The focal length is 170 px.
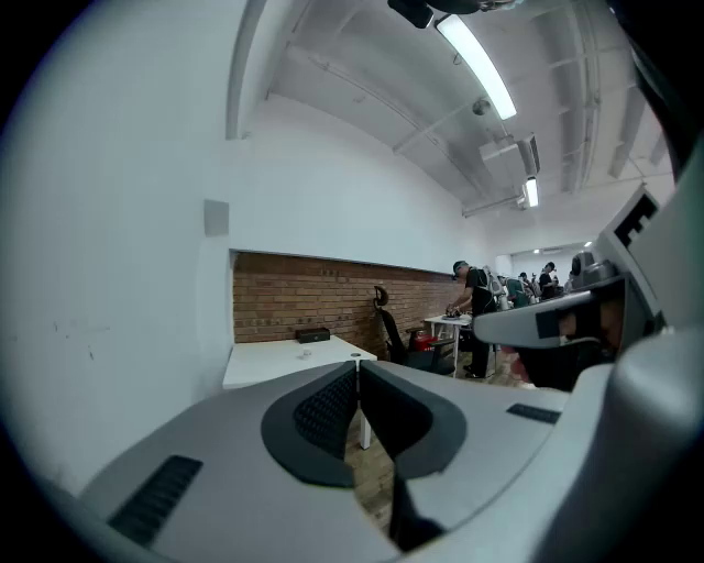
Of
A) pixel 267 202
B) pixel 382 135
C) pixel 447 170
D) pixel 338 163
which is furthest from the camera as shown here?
pixel 447 170

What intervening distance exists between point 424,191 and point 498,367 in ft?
9.542

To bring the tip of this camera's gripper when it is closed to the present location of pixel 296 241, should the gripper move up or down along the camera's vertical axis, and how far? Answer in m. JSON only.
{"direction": "up", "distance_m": 0.344}

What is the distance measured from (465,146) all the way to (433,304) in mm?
2531

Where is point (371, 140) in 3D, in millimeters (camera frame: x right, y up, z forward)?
(213, 1778, 1734)

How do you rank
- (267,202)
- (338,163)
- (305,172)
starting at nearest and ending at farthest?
(267,202)
(305,172)
(338,163)

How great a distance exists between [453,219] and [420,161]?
4.175 ft

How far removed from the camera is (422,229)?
212.1cm

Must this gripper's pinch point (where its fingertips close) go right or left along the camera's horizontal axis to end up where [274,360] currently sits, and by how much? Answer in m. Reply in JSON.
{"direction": "left", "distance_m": 0.456}

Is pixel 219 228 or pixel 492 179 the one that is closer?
pixel 219 228

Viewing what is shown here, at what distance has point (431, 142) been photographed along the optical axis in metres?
1.783

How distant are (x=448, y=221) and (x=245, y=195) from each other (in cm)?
297.0

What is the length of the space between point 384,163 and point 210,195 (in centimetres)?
190.8

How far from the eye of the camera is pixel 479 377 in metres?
1.706

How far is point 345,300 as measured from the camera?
5.095 ft

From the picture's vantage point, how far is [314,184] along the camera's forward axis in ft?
4.210

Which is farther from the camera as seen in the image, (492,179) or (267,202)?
(492,179)

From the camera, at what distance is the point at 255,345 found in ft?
3.376

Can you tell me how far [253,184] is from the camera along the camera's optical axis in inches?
39.55

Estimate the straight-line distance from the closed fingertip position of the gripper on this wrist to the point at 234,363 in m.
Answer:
0.967

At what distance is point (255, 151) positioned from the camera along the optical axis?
3.279 ft

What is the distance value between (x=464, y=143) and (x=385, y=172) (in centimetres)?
148.0

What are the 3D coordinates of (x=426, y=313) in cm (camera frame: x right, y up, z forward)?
(102.4, -48.0, 223.9)

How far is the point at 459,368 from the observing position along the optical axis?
2025 millimetres

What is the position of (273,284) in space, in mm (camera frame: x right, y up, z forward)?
(-626, -30, 1210)

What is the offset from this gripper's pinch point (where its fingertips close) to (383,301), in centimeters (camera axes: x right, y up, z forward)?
(24.2, -13.3, 130.4)

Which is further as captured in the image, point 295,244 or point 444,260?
point 444,260
